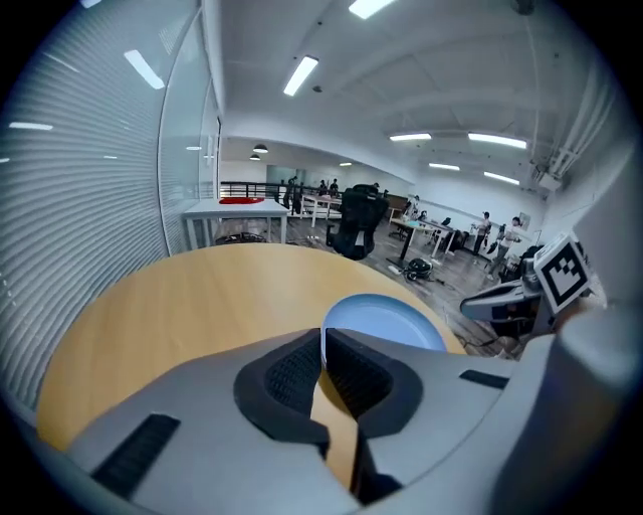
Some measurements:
Q: What's the depth to the spot at pixel column 301, row 137?
A) 18.6 ft
B) 5.1 ft
C) 12.1 ft
D) 7.9 ft
A: C) 12.1 ft
Q: Tell me: the spot at pixel column 231, row 213 or the spot at pixel column 411, row 319, which is nearer the camera?
A) the spot at pixel column 231, row 213
B) the spot at pixel column 411, row 319
A: B) the spot at pixel column 411, row 319
Q: Which sits further from the lens, the spot at pixel column 311, row 196 or the spot at pixel column 216, row 260?
A) the spot at pixel column 216, row 260
B) the spot at pixel column 311, row 196
A: B) the spot at pixel column 311, row 196
Q: Compared with the spot at pixel column 436, row 288, is the spot at pixel column 195, row 156 farther from the camera?
A) Yes
B) No
A: B) No
Q: Please estimate how far the spot at pixel column 311, row 196 lies from the spot at pixel column 411, row 319.
A) 13.5 ft
B) 47.2 ft
C) 7.2 ft
D) 25.3 ft
A: A) 13.5 ft
Q: Next, the distance between the spot at pixel column 436, row 288 and the spot at pixel column 231, row 213.
A) 31.2 ft
B) 17.3 ft
C) 56.0 ft
D) 9.6 ft
A: D) 9.6 ft
